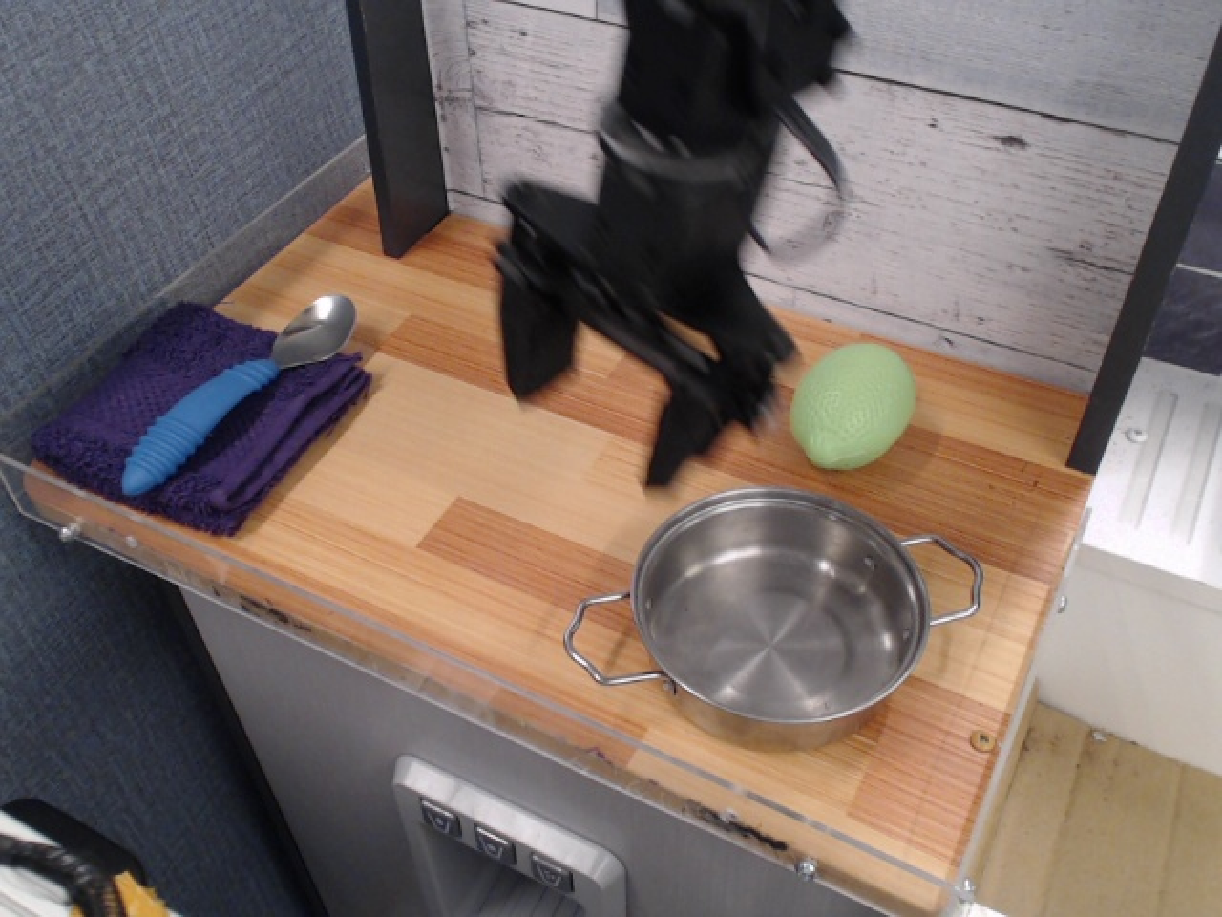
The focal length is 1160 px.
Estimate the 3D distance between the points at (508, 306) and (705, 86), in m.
0.11
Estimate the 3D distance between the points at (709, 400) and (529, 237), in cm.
7.7
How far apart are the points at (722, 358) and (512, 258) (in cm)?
7.2
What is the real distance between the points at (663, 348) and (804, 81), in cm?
8.5
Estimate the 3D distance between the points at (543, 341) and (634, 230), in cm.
6.8
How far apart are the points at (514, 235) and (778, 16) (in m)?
0.12
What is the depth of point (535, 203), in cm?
34.3
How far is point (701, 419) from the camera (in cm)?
32.8
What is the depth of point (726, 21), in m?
0.27
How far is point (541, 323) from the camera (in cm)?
36.0
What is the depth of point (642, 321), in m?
0.34
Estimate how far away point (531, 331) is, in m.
0.36
